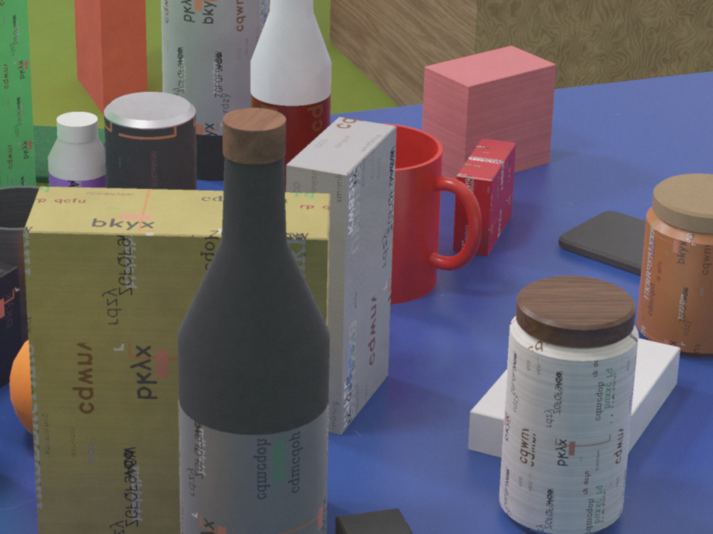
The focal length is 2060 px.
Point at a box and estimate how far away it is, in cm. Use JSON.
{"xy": [489, 191], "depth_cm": 153.3}
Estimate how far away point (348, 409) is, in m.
1.313
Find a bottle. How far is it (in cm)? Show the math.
Location: (253, 360)
Edges: (183, 320), (324, 320)
Span in pixels = 324 − 183 = 141 px
Real span ≈ 7.0 cm
Depth = focal length × real span / span in pixels = 2060 × 7.0 / 141 = 102.3 cm
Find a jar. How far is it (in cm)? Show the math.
Location: (568, 405)
Edges: (505, 401), (631, 409)
Span in pixels = √((631 − 505)² + (409 − 401)²) = 126 px
Real span ≈ 7.3 cm
Depth = focal length × real span / span in pixels = 2060 × 7.3 / 126 = 119.3 cm
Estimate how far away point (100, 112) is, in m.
3.582
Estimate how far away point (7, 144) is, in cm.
149.6
